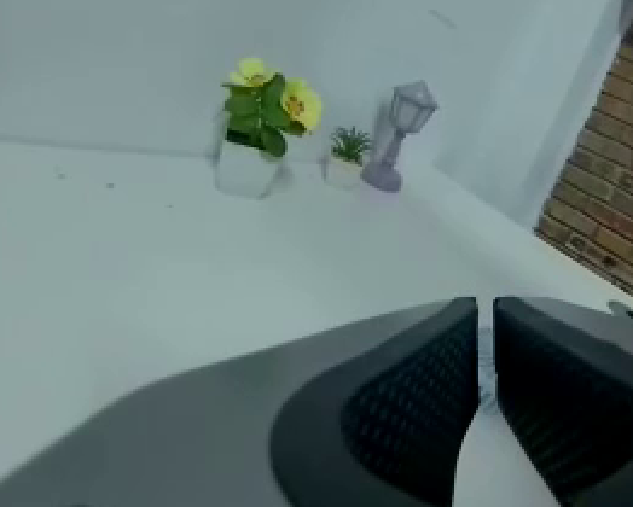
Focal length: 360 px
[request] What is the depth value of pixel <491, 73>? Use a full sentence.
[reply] Pixel <491, 73> sits 67.0 centimeters from the camera.
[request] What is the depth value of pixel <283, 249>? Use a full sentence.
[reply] Pixel <283, 249> sits 41.0 centimeters from the camera.
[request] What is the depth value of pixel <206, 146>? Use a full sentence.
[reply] Pixel <206, 146> sits 48.4 centimeters from the camera.
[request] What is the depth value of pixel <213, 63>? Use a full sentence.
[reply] Pixel <213, 63> sits 41.3 centimeters from the camera.
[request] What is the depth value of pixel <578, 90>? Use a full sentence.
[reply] Pixel <578, 90> sits 66.5 centimeters from the camera.
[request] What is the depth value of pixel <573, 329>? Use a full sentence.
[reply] Pixel <573, 329> sits 7.5 centimeters from the camera.
